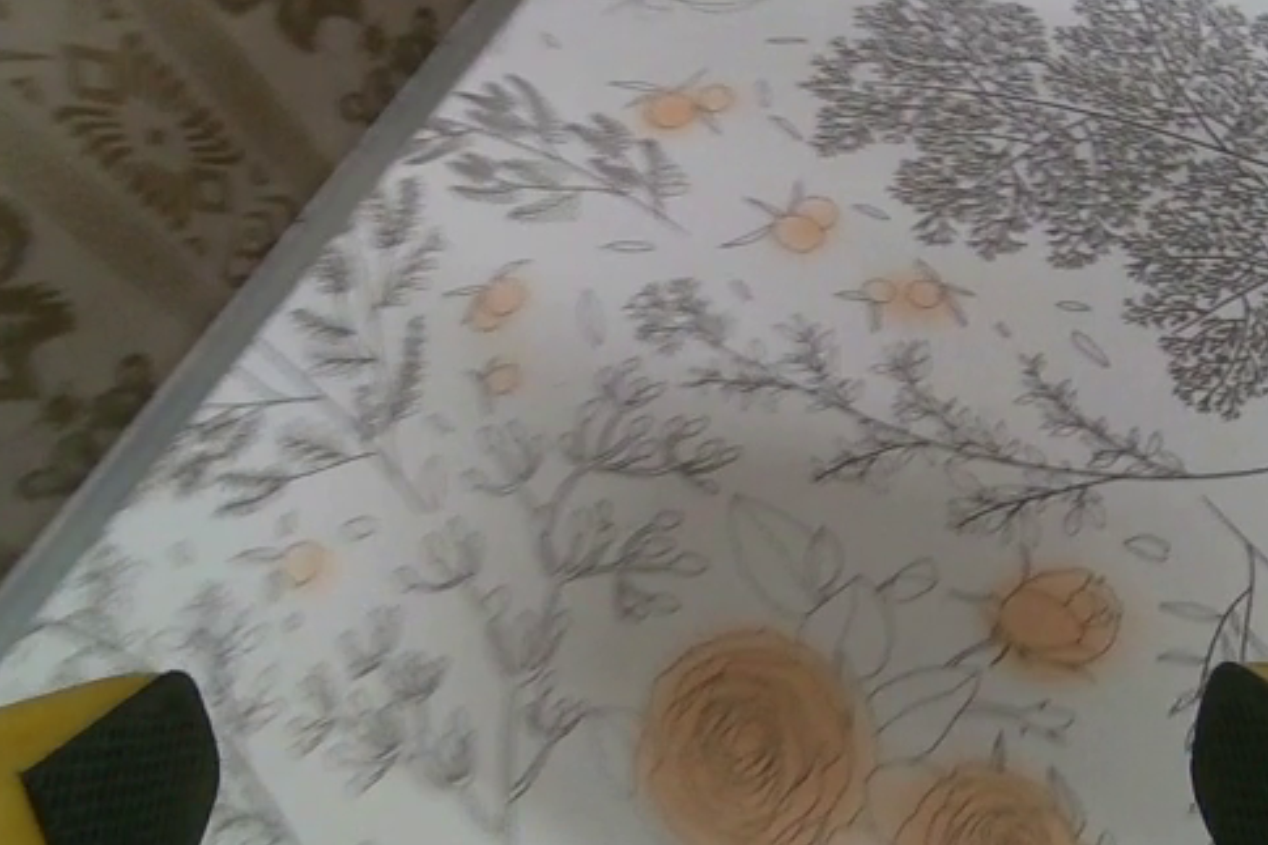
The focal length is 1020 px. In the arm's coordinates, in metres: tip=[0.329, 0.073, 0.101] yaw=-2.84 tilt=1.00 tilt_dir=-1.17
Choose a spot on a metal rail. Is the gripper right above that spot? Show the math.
Metal rail: at (490, 30)
Spot straight below the gripper: (787, 818)
Error right in the image ≈ -0.068 m
Error up in the image ≈ 0.199 m
Image right, in the arm's axes = (cos(yaw), sin(yaw)) = (cos(-2.84), sin(-2.84)) = (-0.955, -0.297)
Image up, in the arm's axes = (-sin(yaw), cos(yaw)) = (0.297, -0.955)
Move = error right × image right + error up × image up = -0.068 × (-0.955, -0.297) + 0.199 × (0.297, -0.955) = (0.124, -0.170) m
Target = tip + move = (0.329, 0.073) + (0.124, -0.170) = (0.453, -0.097) m
Length of the move = √(0.124² + (-0.170)²) = 0.210 m
Lined up (within 0.02 m)? 0.210 ≥ 0.02, so no
